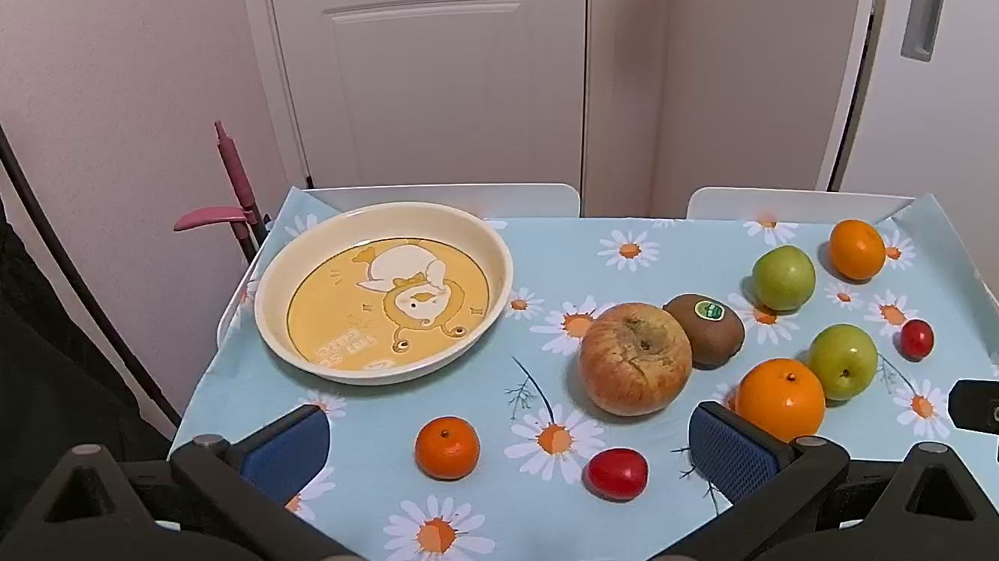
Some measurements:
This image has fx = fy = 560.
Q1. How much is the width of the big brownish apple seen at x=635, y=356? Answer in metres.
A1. I'd estimate 0.070 metres.

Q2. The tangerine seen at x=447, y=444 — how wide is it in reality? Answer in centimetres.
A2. 3.8 centimetres, roughly.

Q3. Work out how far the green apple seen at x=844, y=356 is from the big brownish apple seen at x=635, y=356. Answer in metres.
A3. Estimated: 0.152 metres.

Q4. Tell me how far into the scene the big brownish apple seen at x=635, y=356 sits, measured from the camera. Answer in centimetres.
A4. Around 32.2 centimetres.

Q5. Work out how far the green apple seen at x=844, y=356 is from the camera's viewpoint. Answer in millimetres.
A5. The green apple seen at x=844, y=356 sits about 329 millimetres away.

